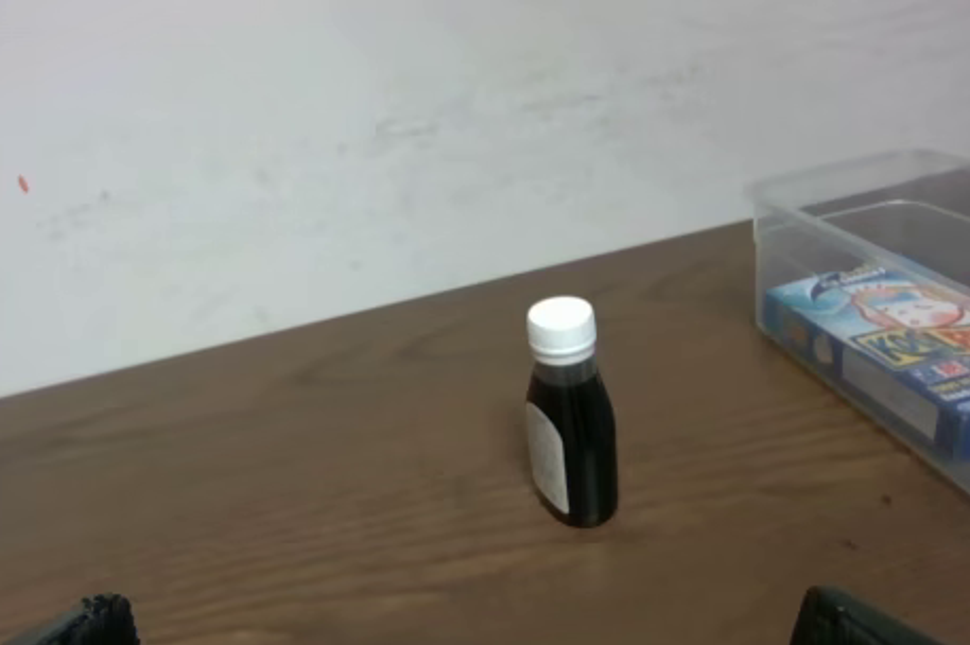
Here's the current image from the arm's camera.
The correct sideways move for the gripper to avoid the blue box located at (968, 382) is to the left.
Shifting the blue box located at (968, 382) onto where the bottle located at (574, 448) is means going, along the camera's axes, 17.7 centimetres to the left, 3.0 centimetres down and 1.1 centimetres forward.
